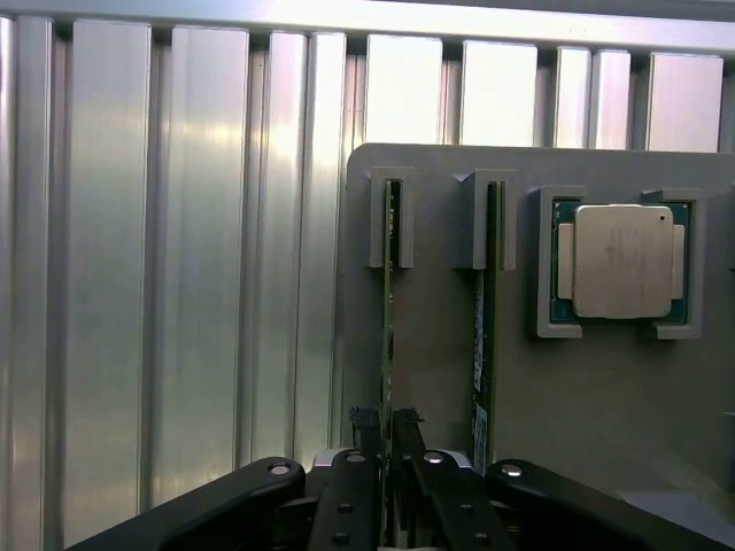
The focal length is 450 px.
* **depth of the grey holder at <436, 343>:** 7.2 inches.
* **measured depth of the processor chip at <620, 257>:** 6.7 inches.
* **the point at <587, 340> distance from lens:** 7.2 inches.
* **the point at <338, 214> depth from viewpoint:** 7.4 inches.
* **distance from the grey holder at <436, 343> to the point at <442, 414>:** 1.1 inches.
* **the point at <330, 45> depth from viewpoint:** 7.3 inches.
* **the point at <241, 183> distance to camera:** 7.3 inches.
